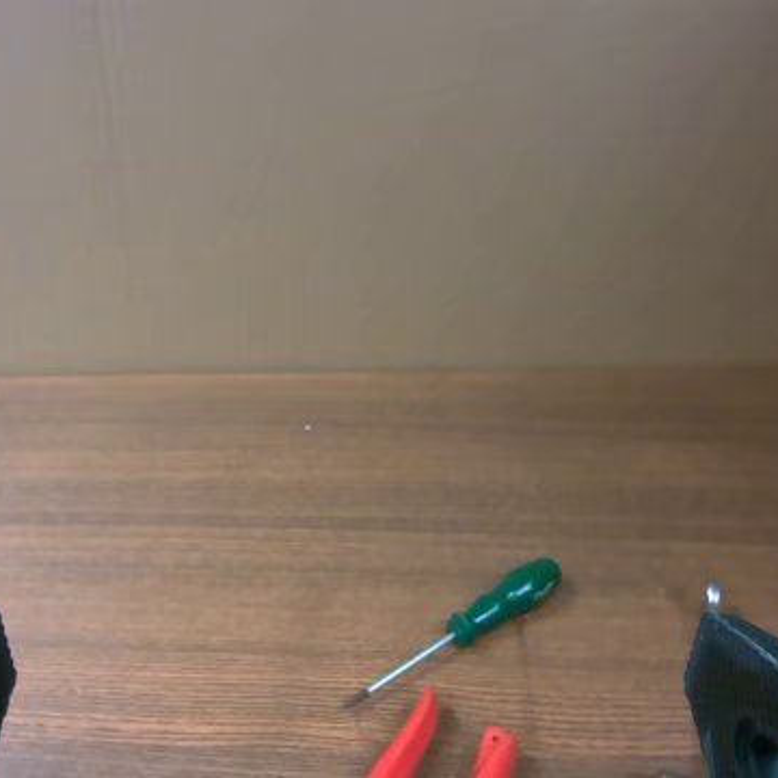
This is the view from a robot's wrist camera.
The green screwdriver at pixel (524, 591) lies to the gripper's right.
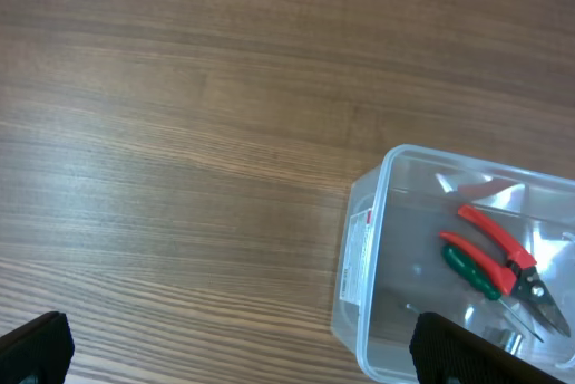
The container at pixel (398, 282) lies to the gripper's right.
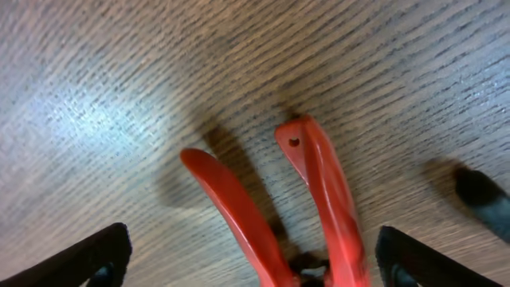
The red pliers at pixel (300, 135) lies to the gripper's right.
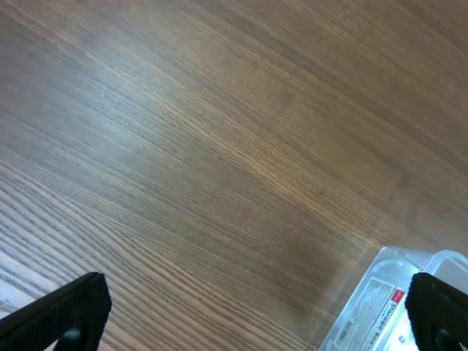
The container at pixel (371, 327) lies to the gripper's right.
